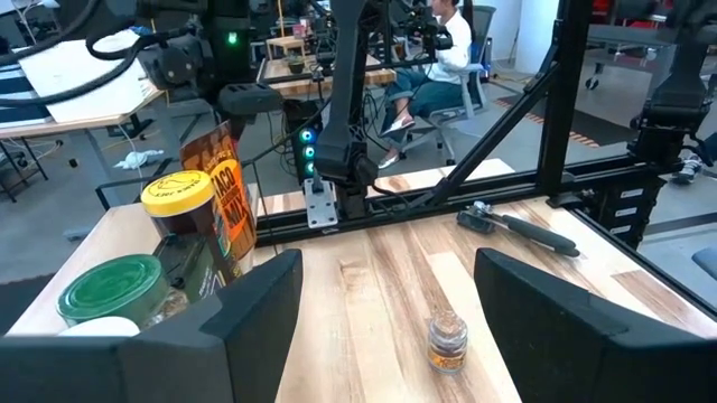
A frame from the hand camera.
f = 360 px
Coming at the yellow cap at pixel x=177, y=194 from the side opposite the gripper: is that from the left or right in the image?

Left

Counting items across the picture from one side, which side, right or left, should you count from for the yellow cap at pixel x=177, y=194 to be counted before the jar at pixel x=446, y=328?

Left

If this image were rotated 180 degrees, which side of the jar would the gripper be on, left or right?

Right

